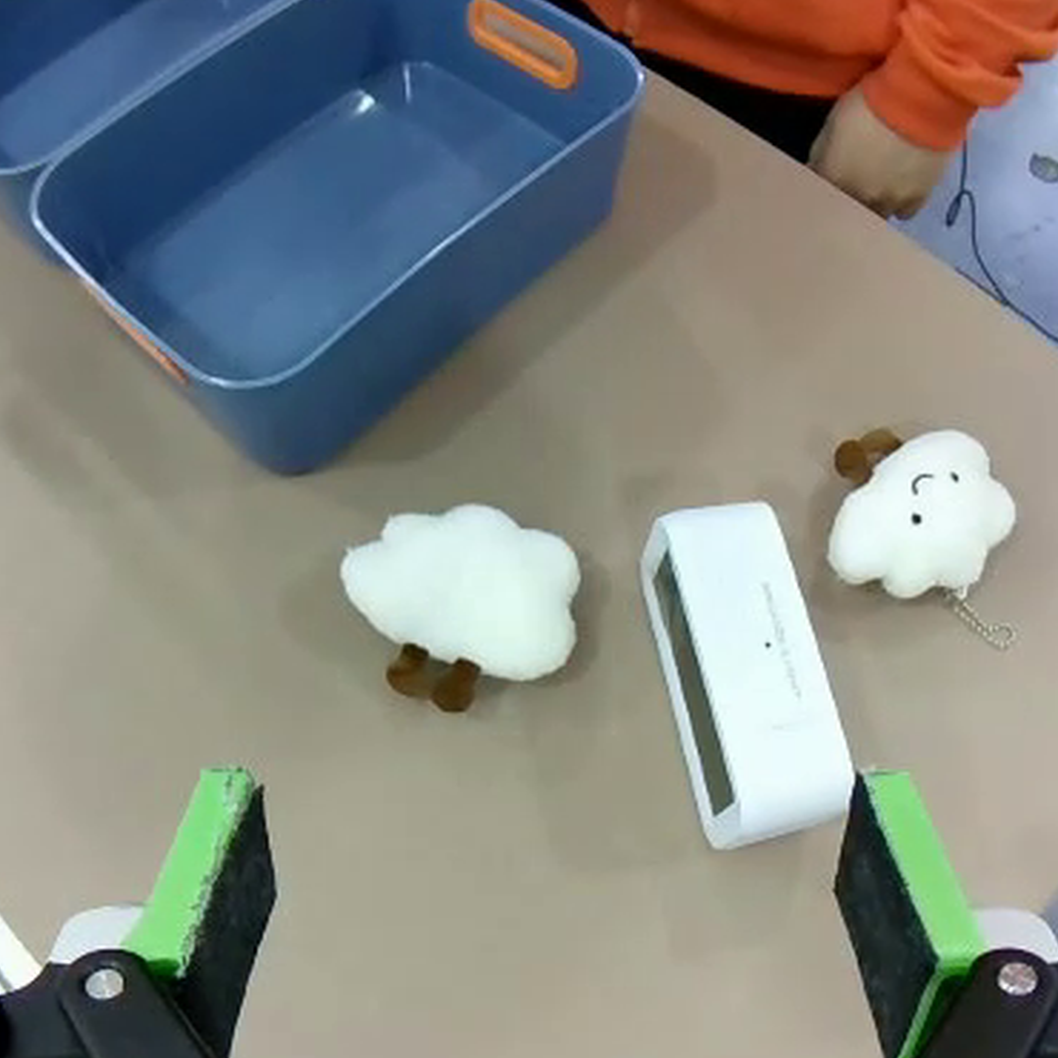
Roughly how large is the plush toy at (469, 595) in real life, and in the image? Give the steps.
Actual size ~ 9.0 cm
Endpoints: (381, 632), (574, 553)
Size in pixels = sqrt((574 - 381)**2 + (632 - 553)**2) = 209 px
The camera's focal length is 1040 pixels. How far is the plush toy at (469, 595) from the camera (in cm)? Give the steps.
Depth = focal length * actual size / size in pixels = 1040 * 9.0 / 209 = 44.8 cm
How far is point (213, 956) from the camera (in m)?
0.10
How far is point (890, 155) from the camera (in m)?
0.64
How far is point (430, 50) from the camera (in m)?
0.60
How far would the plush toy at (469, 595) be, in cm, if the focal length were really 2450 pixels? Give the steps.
Depth = focal length * actual size / size in pixels = 2450 * 9.0 / 209 = 105.5 cm
